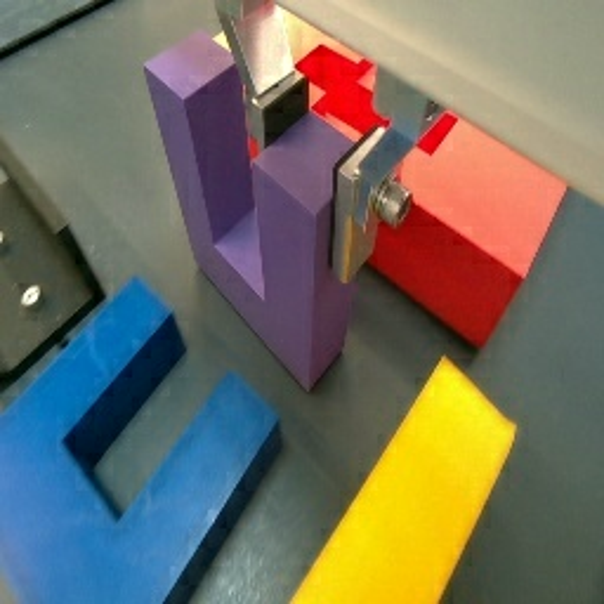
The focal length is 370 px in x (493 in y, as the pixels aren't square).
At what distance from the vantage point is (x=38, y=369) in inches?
8.15

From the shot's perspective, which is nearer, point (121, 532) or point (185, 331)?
point (121, 532)

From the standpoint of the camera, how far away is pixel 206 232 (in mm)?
210

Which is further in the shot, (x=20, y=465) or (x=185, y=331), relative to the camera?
(x=185, y=331)

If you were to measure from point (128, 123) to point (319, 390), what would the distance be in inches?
9.37

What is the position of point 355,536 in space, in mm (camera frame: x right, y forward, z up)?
(22, 135, -65)

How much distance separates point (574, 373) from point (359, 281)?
125 millimetres

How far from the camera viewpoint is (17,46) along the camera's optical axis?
362 millimetres

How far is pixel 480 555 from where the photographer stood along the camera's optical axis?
0.541ft

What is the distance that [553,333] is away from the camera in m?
0.215

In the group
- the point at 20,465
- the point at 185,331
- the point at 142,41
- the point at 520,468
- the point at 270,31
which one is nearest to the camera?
the point at 270,31

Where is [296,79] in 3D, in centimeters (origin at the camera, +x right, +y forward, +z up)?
(0.0, 13.8, 6.3)

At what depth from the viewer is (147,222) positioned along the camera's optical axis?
0.256 metres

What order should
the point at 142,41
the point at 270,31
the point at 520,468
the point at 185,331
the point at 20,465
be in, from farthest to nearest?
1. the point at 142,41
2. the point at 185,331
3. the point at 520,468
4. the point at 20,465
5. the point at 270,31

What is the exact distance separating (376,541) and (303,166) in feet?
0.349

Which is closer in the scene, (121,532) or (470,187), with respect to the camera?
(121,532)

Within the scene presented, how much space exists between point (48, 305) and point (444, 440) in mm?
224

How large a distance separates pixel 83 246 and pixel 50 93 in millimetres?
158

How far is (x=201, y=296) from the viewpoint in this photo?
22.8cm

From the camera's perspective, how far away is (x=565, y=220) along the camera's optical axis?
0.254 m

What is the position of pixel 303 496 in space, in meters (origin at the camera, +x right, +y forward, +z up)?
(0.004, 0.177, -0.070)

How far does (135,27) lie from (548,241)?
0.405 meters

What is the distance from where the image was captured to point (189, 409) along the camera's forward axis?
0.196m
